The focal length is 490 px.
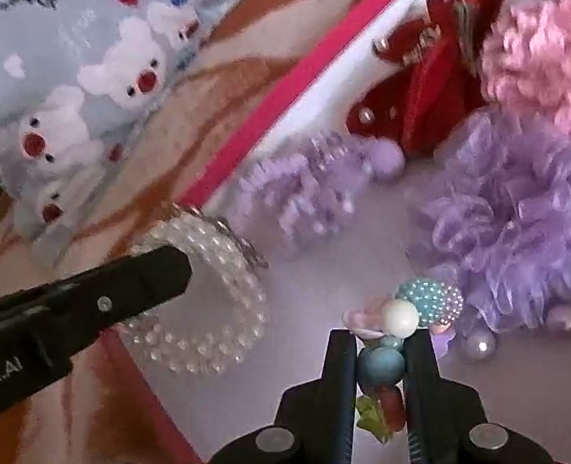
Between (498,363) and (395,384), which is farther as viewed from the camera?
(498,363)

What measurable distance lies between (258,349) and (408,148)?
0.103 m

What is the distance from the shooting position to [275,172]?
22.4 cm

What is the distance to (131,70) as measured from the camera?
36.5 cm

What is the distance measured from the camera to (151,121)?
391 mm

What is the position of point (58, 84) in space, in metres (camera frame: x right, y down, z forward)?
(-0.180, -0.109, 0.340)

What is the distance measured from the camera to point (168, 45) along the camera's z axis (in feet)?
1.248

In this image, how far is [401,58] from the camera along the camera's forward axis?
0.247 m

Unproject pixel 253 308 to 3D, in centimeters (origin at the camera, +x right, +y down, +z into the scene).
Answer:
(-1.2, 2.8, 17.8)

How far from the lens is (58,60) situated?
334 millimetres

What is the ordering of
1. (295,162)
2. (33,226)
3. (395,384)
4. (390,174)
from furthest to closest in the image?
(33,226) → (295,162) → (390,174) → (395,384)

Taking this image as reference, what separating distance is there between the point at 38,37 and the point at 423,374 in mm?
365

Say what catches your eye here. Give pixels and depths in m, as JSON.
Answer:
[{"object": "beaded clip", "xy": [406, 307], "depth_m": 0.111}]

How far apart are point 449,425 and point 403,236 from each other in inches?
4.52

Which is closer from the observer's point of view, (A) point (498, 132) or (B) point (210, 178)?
(A) point (498, 132)

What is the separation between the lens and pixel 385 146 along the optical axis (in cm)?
20.3

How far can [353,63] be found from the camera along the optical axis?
0.270 m

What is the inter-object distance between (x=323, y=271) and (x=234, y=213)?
0.195ft
